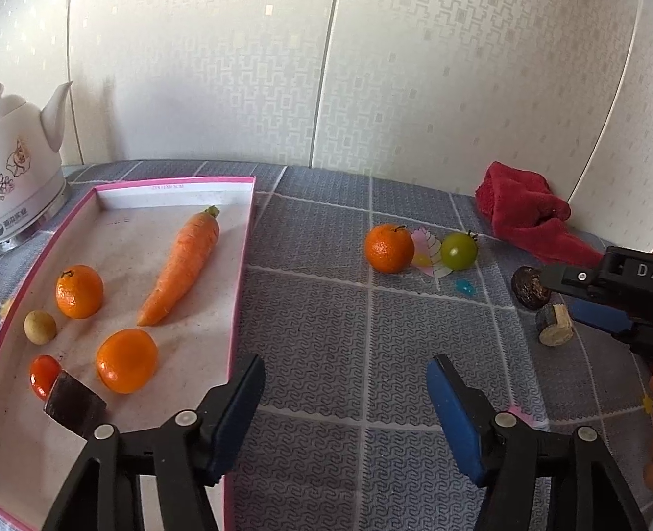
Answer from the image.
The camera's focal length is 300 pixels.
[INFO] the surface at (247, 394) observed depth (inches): 3.7
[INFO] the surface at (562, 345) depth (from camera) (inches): 7.8
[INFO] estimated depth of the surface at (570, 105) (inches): 10.0
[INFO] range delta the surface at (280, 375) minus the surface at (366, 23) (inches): -3.0
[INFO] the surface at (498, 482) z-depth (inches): 1.7
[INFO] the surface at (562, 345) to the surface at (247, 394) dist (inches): 10.1
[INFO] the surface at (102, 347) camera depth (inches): 5.0
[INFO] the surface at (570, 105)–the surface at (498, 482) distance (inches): 17.2
